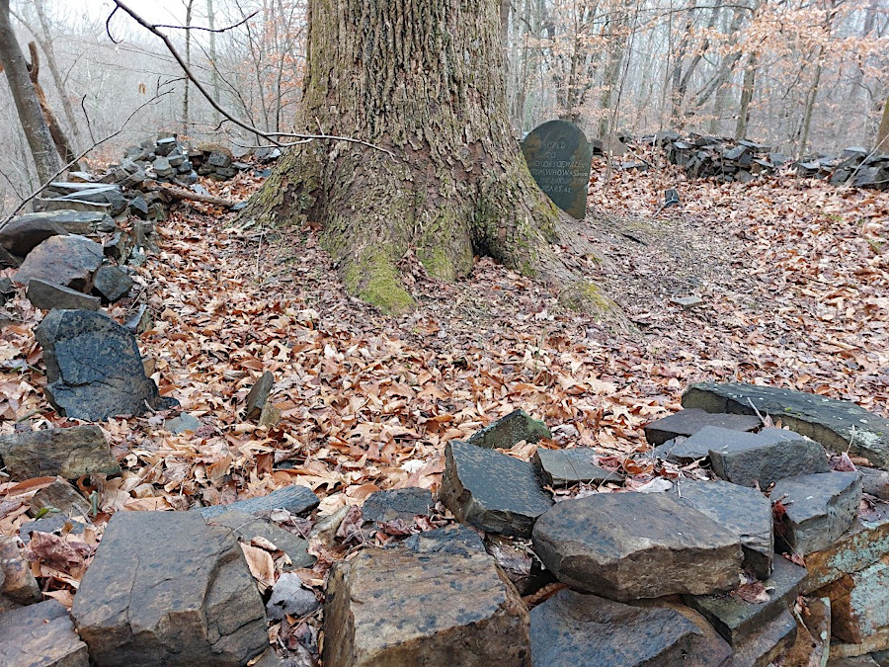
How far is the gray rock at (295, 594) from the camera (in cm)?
174.0
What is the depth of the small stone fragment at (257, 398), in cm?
354.9
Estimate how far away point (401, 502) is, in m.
2.24
